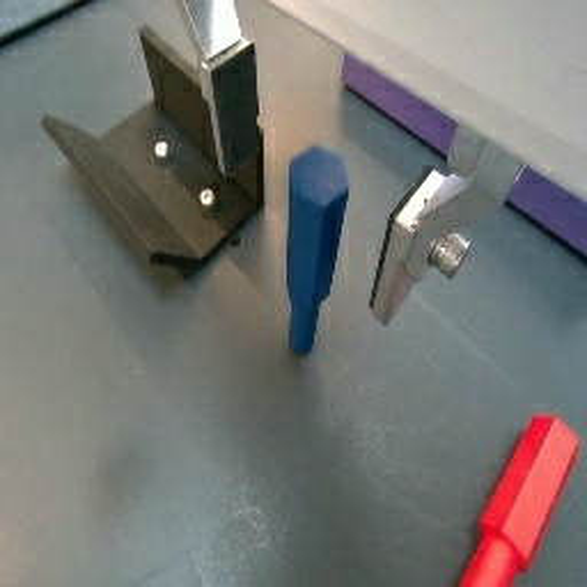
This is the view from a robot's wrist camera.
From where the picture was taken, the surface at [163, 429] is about 7.4in away.
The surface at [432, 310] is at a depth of 8.7in.
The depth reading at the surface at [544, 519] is 6.2in.
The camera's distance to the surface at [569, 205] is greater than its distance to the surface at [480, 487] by 1.8in.
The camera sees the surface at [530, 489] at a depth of 6.4in.
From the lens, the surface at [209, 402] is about 7.7in away.
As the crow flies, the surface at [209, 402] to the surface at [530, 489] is 6.2in.
